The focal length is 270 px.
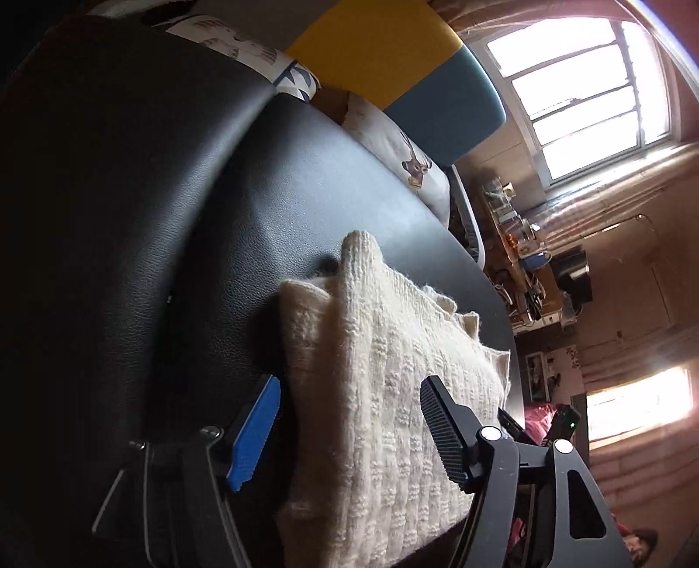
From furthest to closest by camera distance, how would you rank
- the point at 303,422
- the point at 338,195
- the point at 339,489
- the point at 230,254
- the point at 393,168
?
1. the point at 393,168
2. the point at 338,195
3. the point at 230,254
4. the point at 303,422
5. the point at 339,489

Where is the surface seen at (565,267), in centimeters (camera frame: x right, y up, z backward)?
(202.1, 36.0, -190.1)

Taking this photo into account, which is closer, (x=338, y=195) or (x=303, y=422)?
(x=303, y=422)

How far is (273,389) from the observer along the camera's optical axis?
113mm

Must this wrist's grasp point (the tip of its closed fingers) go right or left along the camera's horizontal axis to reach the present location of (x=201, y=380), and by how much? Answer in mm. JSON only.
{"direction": "left", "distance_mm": 88}

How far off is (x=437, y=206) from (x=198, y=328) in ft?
2.827

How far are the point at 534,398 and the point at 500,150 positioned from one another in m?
2.355

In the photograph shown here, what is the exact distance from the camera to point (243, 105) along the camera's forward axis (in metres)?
0.223

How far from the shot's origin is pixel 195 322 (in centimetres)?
14.7

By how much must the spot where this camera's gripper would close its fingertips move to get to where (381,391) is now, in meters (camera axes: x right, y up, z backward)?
(0.019, -0.014, -0.018)

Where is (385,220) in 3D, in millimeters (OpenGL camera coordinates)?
(48, 114, -347)

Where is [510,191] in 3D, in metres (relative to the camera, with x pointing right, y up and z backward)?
(0.959, 0.678, -1.286)

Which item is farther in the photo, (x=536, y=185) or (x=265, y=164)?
(x=536, y=185)

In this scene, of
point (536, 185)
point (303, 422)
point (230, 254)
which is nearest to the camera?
point (303, 422)

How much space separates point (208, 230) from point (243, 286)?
0.163 ft

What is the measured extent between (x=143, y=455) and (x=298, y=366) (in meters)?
0.097

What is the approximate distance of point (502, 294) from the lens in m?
1.316

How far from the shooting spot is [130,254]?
0.404ft

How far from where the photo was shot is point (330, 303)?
162 millimetres

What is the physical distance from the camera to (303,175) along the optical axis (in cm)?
25.9

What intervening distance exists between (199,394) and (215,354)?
0.091ft

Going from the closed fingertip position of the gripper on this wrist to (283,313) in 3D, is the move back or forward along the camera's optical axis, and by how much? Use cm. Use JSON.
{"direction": "forward", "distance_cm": 3.5}

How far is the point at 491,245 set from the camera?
116.4 centimetres

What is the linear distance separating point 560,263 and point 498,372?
233.4 cm

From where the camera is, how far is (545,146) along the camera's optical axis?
1053 mm

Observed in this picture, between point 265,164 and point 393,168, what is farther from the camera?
point 393,168

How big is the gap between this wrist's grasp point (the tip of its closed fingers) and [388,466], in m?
0.060
